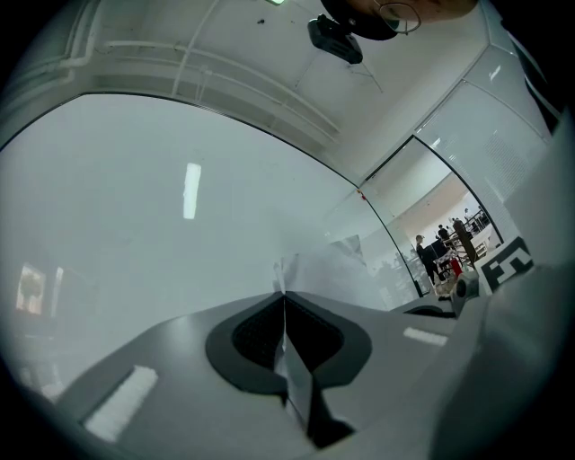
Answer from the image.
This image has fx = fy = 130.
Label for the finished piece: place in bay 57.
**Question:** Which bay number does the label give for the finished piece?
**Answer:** bay 57

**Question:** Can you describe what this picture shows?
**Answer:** A fisheye view from a gripper with dark fingertips in front of a large glossy white panel, with pipes along the ceiling and people visible through an opening on the right.

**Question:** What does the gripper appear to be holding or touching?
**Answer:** a thin, whitish, sheet-like item

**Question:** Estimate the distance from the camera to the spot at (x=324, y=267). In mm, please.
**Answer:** 149

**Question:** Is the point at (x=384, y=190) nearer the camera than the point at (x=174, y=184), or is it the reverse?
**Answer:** point at (x=174, y=184)

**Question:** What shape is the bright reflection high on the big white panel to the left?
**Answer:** a narrow upright rectangle

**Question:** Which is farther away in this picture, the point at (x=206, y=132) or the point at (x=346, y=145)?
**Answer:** point at (x=346, y=145)

